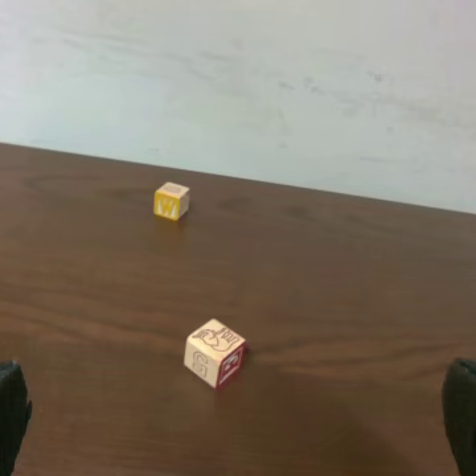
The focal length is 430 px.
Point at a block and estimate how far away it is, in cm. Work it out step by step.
Location: (216, 345)
Edges: (197, 373), (231, 331)
Size in pixels = √((231 - 197)² + (373 - 331)²) = 54 px
Real size ≈ 3.7 cm
Distance = focal length × real size / size in pixels = 430 × 3.7 / 54 = 29.5 cm
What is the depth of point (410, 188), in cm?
64.7
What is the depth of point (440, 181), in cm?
64.0
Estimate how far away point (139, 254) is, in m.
0.422
